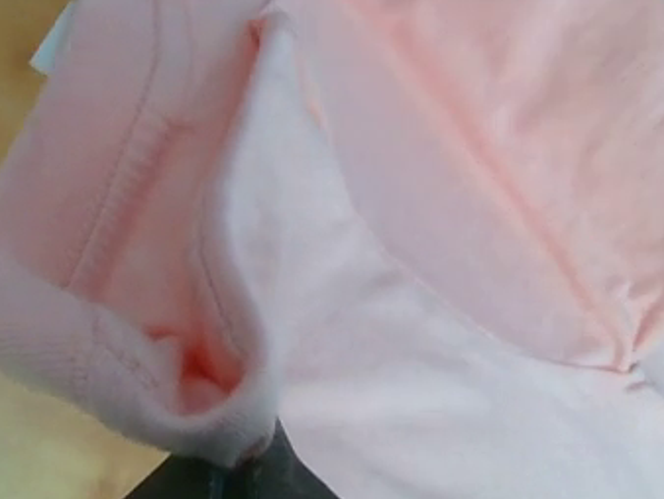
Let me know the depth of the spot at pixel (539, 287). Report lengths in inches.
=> roughly 13.8 inches
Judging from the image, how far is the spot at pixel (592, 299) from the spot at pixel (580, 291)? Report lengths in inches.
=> roughly 0.3 inches
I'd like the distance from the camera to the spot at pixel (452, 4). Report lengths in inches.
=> roughly 11.6 inches
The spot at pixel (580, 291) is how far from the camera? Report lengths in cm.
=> roughly 36.1 centimeters
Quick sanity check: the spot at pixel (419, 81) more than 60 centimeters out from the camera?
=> no
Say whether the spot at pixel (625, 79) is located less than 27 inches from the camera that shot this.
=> yes
